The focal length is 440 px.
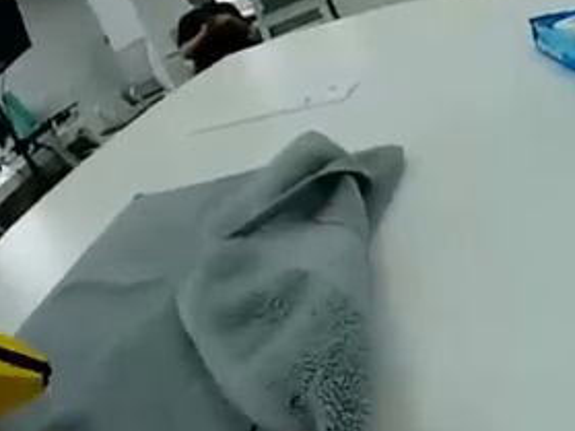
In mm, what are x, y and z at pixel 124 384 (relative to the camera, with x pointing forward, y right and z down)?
(225, -95, 95)

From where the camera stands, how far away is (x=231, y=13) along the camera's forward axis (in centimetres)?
271.5

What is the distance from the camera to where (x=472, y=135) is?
0.311 meters

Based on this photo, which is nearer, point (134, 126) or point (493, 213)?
point (493, 213)

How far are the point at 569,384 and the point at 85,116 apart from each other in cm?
270.6

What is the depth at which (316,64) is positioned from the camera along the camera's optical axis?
69.2 cm

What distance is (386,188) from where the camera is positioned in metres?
0.303

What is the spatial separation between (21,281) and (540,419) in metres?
0.603

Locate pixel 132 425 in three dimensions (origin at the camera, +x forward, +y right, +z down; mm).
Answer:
(193, -81, 105)

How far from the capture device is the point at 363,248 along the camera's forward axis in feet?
0.752

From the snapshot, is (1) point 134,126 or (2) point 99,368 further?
(1) point 134,126

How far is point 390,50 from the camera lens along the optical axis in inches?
23.51

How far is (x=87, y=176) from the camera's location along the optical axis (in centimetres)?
81.2

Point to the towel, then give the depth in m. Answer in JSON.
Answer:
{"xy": [209, 324], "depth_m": 0.202}

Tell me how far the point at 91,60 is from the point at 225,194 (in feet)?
15.281

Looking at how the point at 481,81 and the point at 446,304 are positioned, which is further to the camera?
the point at 481,81

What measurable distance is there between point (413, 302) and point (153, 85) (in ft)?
11.016

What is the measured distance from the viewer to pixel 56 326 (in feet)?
1.030
